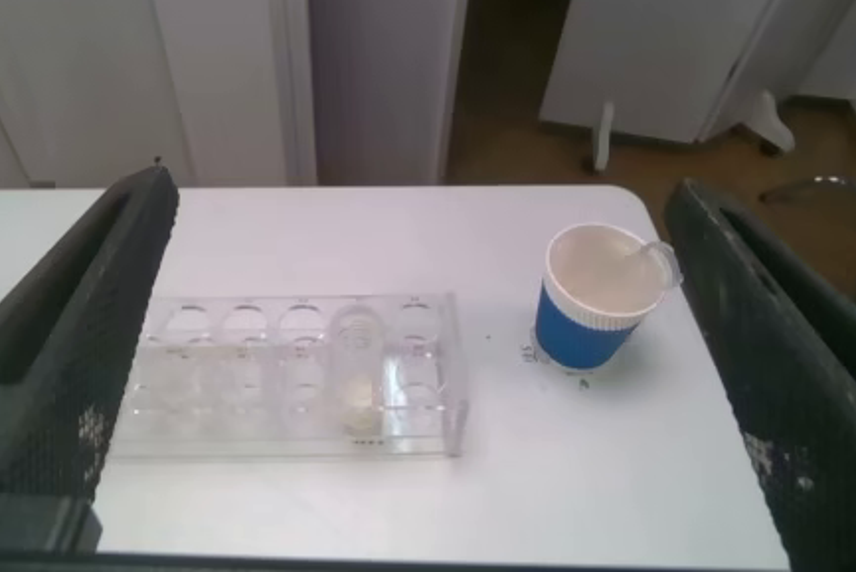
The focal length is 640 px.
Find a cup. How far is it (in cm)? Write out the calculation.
Pixel: (611, 276)
Edges: (539, 345), (638, 237)
Size in the image = √((638 − 539)² + (345 − 237)²) = 147 px
Actual size ≈ 9.9 cm
Distance = focal length × actual size ÷ size in the image = 640 × 9.9 ÷ 147 = 43.1 cm
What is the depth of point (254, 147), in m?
1.22
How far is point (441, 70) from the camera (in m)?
1.15
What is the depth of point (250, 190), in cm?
57.0
